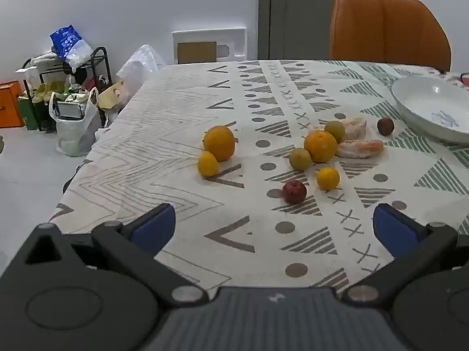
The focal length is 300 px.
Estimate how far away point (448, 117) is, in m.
0.47
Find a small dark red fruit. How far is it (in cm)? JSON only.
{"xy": [384, 125], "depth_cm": 40.9}
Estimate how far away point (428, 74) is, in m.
0.66
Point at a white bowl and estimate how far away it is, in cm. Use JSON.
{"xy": [440, 108], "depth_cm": 49.2}
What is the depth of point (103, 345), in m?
0.04
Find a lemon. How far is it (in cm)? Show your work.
Pixel: (208, 163)
Edges: (201, 153), (212, 175)
Apparent size = sqrt((212 - 201)^2 + (175 - 153)^2) = 25 px
Physical size: about 2.7 cm
Distance = focal length * physical size / apparent size = 300 * 2.7 / 25 = 32.4 cm
